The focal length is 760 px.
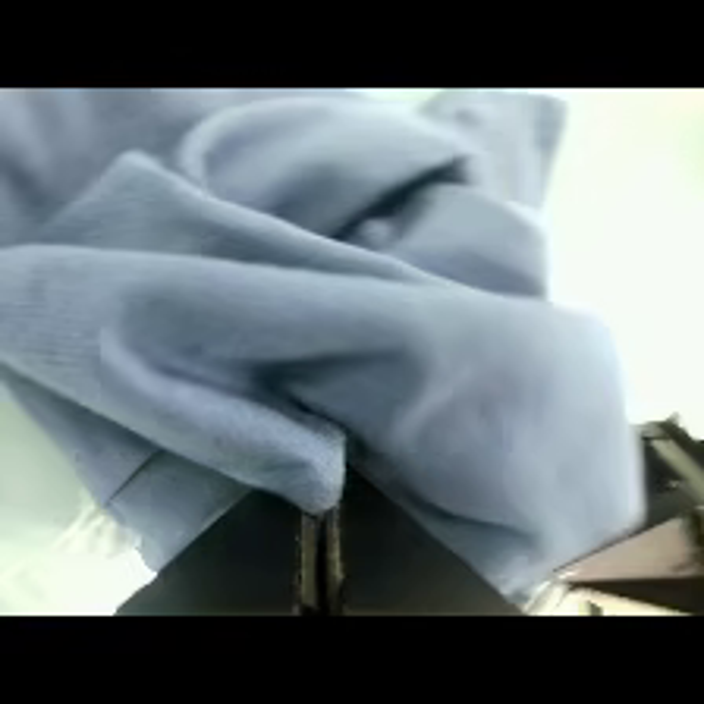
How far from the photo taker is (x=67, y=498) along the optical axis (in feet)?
0.67

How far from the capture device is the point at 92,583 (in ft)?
0.69

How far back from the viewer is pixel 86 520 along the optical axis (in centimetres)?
20.8

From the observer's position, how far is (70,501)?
0.668 ft

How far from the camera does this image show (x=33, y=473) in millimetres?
194

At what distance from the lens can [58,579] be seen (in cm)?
20.3
